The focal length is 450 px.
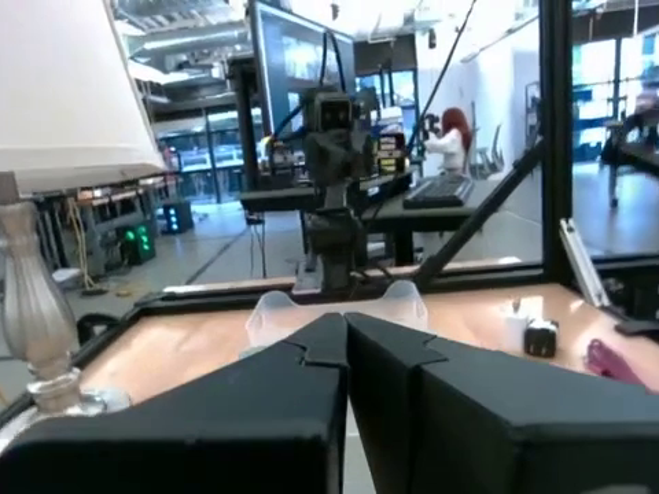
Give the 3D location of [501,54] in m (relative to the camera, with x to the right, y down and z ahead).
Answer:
(1.559, -1.754, 4.160)

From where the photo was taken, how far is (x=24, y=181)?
16.57 inches

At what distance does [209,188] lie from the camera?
4.75 m

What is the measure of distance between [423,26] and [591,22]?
4.876ft

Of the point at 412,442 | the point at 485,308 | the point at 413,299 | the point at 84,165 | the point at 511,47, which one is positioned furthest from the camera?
the point at 511,47

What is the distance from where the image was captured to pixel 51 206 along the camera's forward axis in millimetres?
4078

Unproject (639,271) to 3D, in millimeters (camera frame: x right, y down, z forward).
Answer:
(520, 41, 782)

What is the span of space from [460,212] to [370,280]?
0.46 m

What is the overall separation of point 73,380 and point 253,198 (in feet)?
3.48

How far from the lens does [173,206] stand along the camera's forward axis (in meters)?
4.77

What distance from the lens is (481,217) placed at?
763 millimetres

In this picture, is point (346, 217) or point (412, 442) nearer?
point (412, 442)

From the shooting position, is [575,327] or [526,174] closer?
[575,327]

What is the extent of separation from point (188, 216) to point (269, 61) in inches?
147.31

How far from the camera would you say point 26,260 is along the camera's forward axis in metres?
0.38

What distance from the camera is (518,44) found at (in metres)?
4.10

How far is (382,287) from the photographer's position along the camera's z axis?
2.598ft

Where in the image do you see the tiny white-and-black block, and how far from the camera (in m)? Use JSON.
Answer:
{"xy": [536, 334], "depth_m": 0.536}
